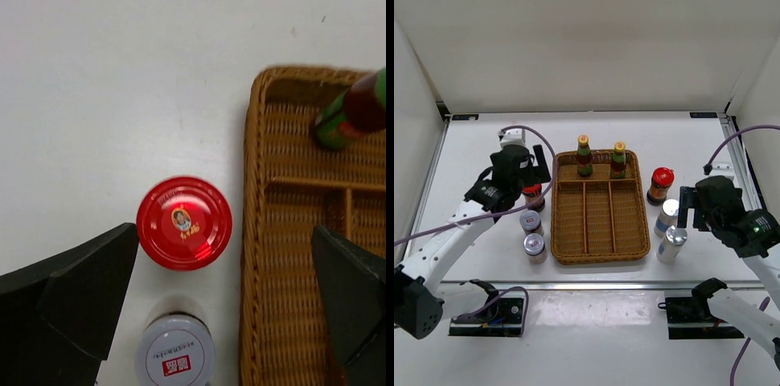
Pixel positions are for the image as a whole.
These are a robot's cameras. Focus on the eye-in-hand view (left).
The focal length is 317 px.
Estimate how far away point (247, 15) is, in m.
0.398
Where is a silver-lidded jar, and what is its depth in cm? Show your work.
Position in the image: (174, 354)
Endpoints: (138, 350), (214, 350)
Size in the image = 214 - 138 = 76 px
Physical size ~ 5.8 cm
Distance from the camera = focal length * physical size / size in the image = 317 * 5.8 / 76 = 24.2 cm
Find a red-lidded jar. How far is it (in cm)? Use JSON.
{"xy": [183, 223], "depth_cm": 21.5}
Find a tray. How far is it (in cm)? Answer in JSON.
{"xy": [252, 242], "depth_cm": 29.7}
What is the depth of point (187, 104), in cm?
36.7
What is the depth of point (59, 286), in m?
0.086
